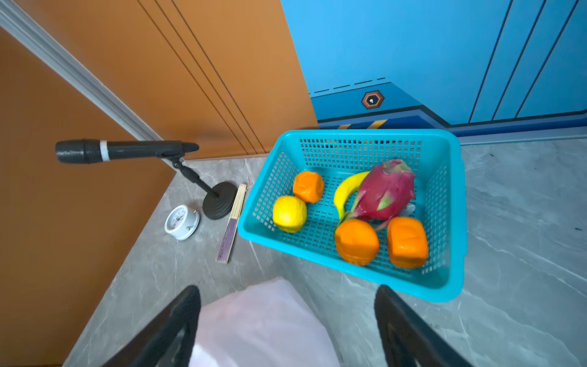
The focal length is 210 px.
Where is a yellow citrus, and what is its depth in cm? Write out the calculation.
Location: (289, 213)
Edge pixels: (288, 232), (291, 196)
Span in pixels = sqrt((291 - 288)**2 + (232 - 196)**2) = 36 px
Real span ~ 7.1 cm
Depth = focal length * real span / span in pixels = 210 * 7.1 / 36 = 41.4 cm
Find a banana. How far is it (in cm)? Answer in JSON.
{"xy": [346, 190], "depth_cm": 44.3}
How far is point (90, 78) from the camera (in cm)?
59.5
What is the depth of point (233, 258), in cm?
49.5
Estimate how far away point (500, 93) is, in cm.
38.4
